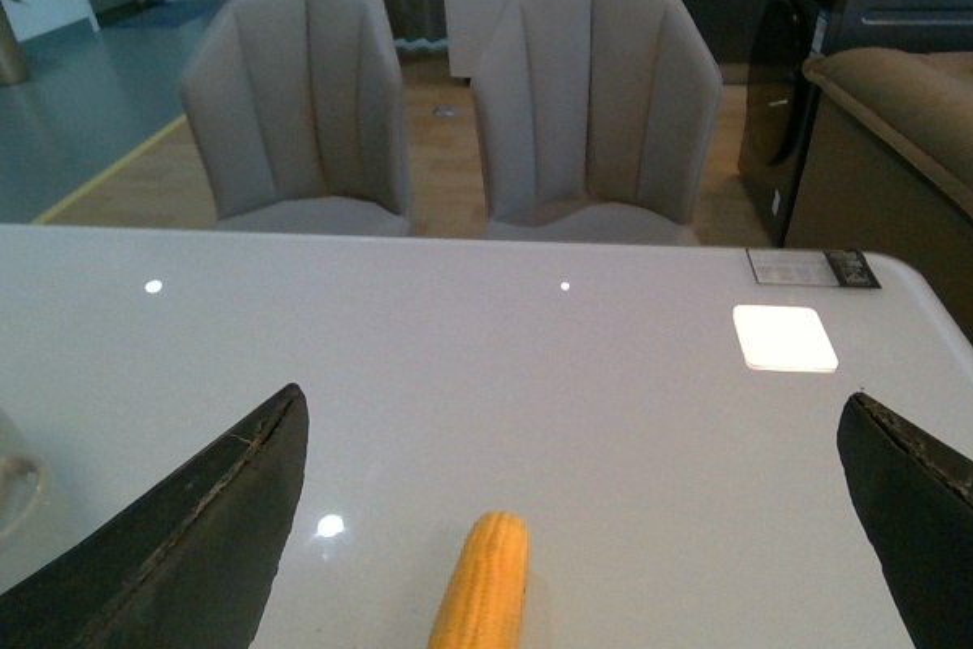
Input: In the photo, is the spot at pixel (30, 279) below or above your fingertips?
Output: Above.
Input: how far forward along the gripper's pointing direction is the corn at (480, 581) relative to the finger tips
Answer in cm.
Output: 15.7 cm.
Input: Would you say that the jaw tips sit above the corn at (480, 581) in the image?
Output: Yes.
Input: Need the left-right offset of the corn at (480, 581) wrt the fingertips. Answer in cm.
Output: Left 3.1 cm.
